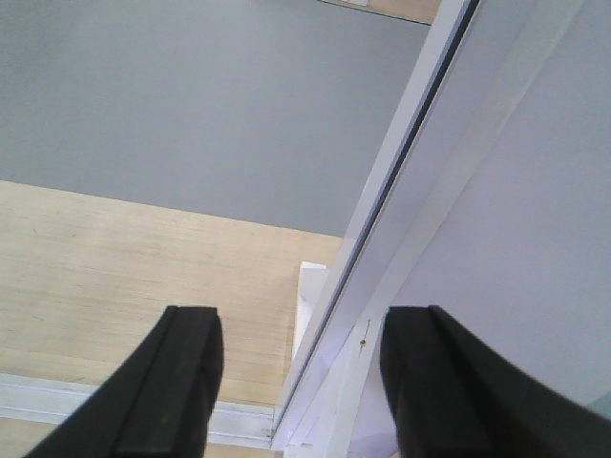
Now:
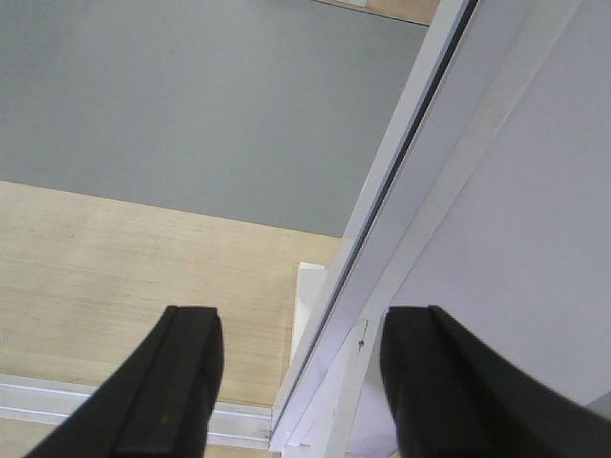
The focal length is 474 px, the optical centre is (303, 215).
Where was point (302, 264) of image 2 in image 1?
[304, 264]
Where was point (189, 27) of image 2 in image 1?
[191, 26]
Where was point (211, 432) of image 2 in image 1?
[212, 431]
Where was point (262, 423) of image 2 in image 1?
[263, 422]
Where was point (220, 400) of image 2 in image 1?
[220, 399]
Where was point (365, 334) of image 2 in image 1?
[366, 333]
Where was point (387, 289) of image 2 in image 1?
[388, 289]
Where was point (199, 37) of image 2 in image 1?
[200, 37]
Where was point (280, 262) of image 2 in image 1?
[281, 262]
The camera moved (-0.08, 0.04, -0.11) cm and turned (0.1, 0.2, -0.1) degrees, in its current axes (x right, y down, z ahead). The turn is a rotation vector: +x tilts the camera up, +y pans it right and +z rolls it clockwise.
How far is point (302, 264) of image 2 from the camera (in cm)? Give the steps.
In image 1: (304, 264)
Lens distortion: small
Without the rotation = (304, 264) rotated by (-0.1, -0.2, 0.1) degrees = (302, 265)
Shift in y = 265 − 264 = 1 px, too small to triangulate
Depth by eye ≈ 138.6 cm
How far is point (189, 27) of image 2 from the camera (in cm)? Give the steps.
In image 1: (191, 26)
Lens distortion: small
Without the rotation = (191, 26) rotated by (-0.1, -0.2, 0.1) degrees = (190, 27)
Shift in x = 190 − 189 = 1 px, too small to triangulate
Depth by eye ≈ 235.8 cm
